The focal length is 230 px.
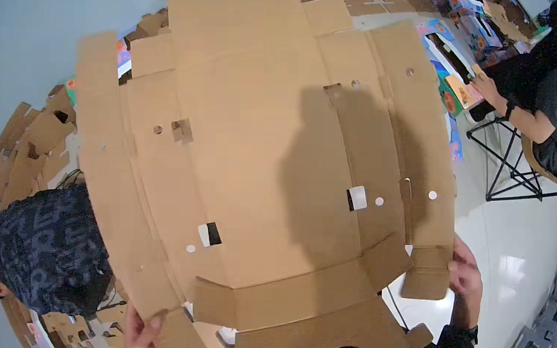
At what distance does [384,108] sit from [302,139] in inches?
5.79

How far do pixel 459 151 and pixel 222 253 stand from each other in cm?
107.4

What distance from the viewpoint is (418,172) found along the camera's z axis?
1.055ft

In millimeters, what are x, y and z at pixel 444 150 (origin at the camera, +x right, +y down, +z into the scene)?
(261, -38, 287)

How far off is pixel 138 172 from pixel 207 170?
0.376ft

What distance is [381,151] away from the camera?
34.7 cm

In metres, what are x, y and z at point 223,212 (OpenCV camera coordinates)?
(-0.091, 0.064, 0.363)

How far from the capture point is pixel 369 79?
12.98 inches

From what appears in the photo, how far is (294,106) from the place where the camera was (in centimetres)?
35.8

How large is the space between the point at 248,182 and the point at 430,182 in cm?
30.1

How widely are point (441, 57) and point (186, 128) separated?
0.901m

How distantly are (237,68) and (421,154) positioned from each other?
0.334 meters

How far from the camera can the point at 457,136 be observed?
2.659 feet

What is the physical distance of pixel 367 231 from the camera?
369mm

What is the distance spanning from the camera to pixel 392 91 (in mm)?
319

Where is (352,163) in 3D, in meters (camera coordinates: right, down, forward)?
(0.122, -0.018, 0.364)

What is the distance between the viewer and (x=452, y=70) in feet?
1.956

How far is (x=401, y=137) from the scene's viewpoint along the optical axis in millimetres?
329
